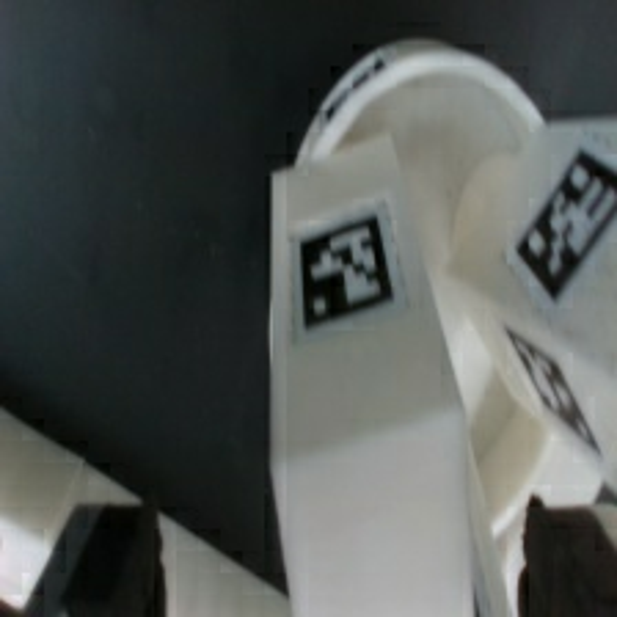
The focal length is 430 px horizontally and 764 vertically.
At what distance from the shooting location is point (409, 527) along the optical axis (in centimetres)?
8.4

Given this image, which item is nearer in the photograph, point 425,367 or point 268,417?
point 425,367

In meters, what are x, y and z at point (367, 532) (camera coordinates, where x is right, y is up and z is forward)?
(0.011, -0.025, 0.084)

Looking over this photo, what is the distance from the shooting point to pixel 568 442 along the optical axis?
11.8cm

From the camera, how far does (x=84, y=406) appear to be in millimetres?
180

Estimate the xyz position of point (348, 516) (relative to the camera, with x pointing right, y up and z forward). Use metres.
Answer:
(0.007, -0.023, 0.083)

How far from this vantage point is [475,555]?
120 mm

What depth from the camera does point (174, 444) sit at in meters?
0.184

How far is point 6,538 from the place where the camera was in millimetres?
156

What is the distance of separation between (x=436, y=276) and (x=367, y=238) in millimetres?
59

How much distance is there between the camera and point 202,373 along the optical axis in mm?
177

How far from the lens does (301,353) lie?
0.307 ft

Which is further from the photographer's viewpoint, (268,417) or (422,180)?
(268,417)

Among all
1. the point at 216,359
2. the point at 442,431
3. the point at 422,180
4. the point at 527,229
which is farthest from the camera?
the point at 216,359

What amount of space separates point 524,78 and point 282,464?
0.406ft

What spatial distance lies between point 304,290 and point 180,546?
117 mm

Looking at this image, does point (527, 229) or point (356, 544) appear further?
point (527, 229)

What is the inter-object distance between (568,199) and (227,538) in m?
0.153

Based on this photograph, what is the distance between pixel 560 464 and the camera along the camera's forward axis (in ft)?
0.494

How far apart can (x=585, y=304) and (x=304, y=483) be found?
59mm

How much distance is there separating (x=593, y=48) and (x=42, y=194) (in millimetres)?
199

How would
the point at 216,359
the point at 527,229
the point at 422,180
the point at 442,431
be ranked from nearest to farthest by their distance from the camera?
the point at 442,431
the point at 527,229
the point at 422,180
the point at 216,359

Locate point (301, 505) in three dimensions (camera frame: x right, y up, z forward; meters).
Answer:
(-0.002, -0.021, 0.082)
